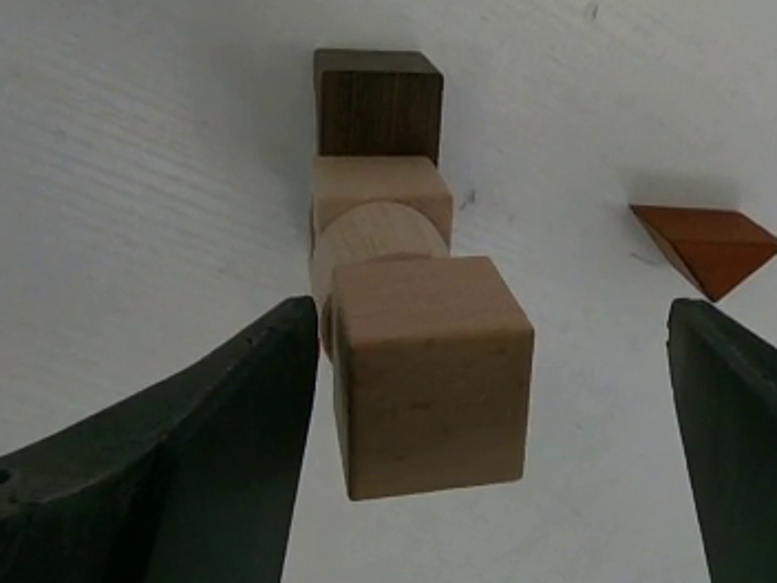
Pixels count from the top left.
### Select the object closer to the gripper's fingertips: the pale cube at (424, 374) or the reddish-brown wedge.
pale cube

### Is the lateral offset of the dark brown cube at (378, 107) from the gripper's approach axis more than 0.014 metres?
Yes

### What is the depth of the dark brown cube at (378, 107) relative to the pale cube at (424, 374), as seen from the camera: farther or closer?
farther

